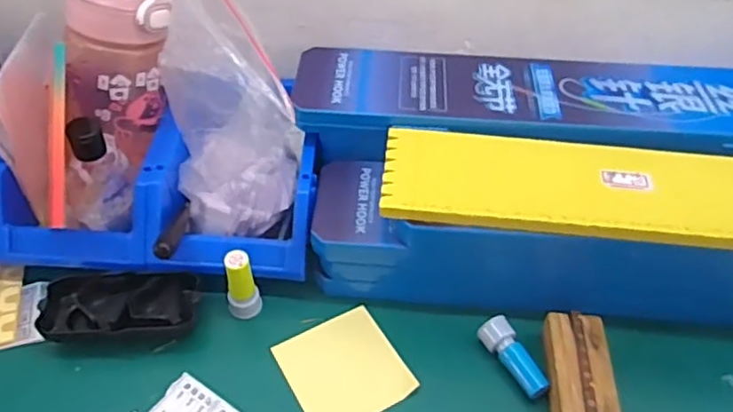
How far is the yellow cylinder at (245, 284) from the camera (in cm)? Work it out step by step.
Opposite edges: (237, 249), (247, 319)
Physical size ≈ 5.2 cm
Size in the image = √((247 - 237)² + (319 - 249)²) = 71 px
Focal length ≈ 630 px
Depth = focal length × physical size / size in the image = 630 × 5.2 / 71 = 46.1 cm
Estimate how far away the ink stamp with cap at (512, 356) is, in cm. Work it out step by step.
Opposite edges: (486, 320), (541, 397)
Physical size ≈ 6.7 cm
Size in the image = √((541 - 486)² + (397 - 320)²) = 95 px
Depth = focal length × physical size / size in the image = 630 × 6.7 / 95 = 44.4 cm
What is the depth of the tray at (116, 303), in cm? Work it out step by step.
Opposite edges: (40, 307), (196, 307)
Physical size ≈ 11.6 cm
Size in the image = 196 - 40 = 156 px
Depth = focal length × physical size / size in the image = 630 × 11.6 / 156 = 46.8 cm
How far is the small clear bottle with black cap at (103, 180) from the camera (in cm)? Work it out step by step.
Opposite edges: (96, 117), (97, 230)
Physical size ≈ 8.5 cm
Size in the image = √((97 - 96)² + (230 - 117)²) = 113 px
Depth = focal length × physical size / size in the image = 630 × 8.5 / 113 = 47.4 cm
